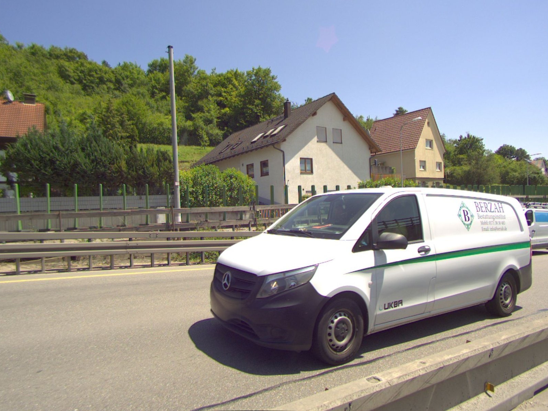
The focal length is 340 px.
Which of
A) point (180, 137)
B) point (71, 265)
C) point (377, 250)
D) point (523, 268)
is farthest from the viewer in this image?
point (180, 137)

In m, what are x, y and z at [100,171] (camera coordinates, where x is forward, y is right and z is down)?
(16.56, -8.78, -1.65)

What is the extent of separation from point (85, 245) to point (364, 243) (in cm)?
683

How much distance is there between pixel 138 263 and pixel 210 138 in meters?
50.1

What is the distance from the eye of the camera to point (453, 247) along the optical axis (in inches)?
181

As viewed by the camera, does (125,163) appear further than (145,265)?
Yes

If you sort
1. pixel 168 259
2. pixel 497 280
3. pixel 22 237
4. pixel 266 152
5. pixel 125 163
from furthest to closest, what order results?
pixel 266 152
pixel 125 163
pixel 168 259
pixel 22 237
pixel 497 280

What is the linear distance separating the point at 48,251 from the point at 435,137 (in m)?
48.1

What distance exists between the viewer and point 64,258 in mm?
8459

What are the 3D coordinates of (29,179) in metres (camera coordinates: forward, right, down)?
(15.03, -11.31, -1.16)

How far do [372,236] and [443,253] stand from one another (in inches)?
35.7

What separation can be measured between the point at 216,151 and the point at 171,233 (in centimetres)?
2887

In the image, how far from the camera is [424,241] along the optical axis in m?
4.23

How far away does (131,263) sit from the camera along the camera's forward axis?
8717 millimetres

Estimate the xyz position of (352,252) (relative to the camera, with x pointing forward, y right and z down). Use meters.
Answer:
(4.10, 0.94, 0.54)

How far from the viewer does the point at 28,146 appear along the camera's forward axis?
47.5 feet

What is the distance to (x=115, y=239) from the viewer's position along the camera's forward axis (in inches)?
368

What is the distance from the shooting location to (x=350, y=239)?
14.6 ft

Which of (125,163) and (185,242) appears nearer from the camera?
(185,242)

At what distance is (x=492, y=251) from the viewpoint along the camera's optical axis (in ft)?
16.8

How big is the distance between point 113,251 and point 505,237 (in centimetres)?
811

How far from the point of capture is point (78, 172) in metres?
15.5

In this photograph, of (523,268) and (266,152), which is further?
(266,152)
